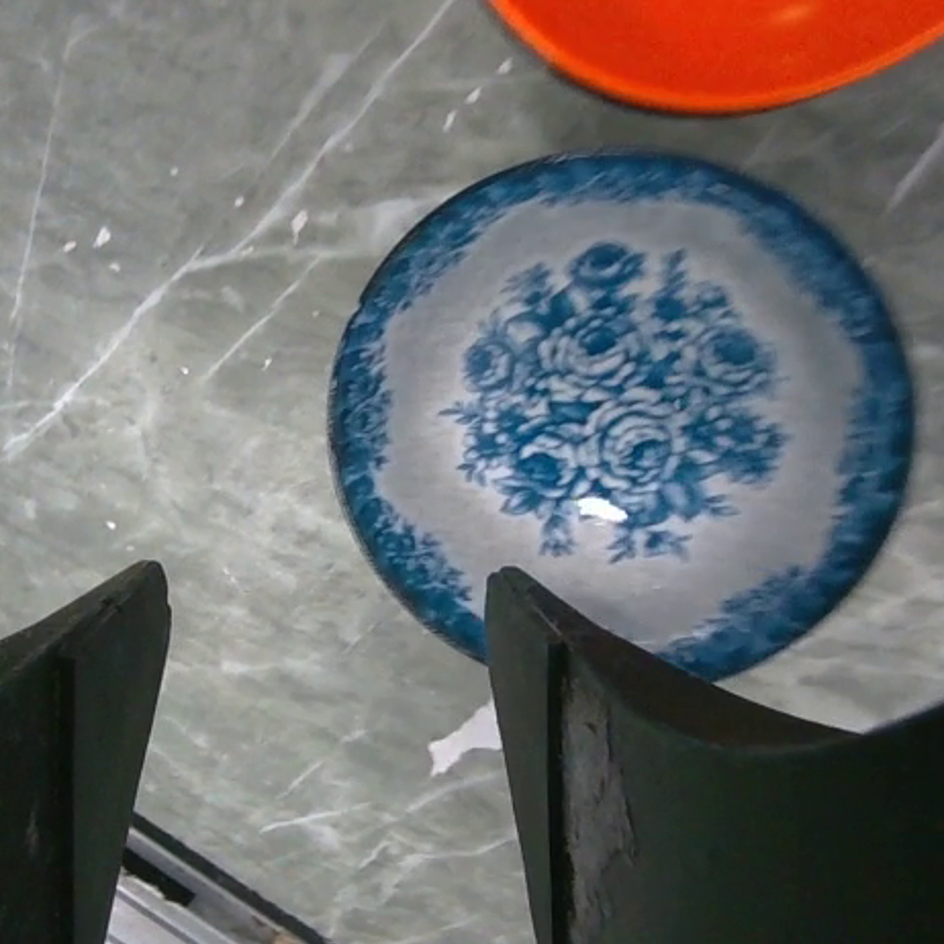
After a pan to centre the blue-and-white patterned bowl located at 622,399 that stops halfway, on which side of centre does the blue-and-white patterned bowl located at 622,399 remain, left or right?
right
To get the blue-and-white patterned bowl located at 622,399 centred in the shot as soon as possible, should the camera turn left or right?
right
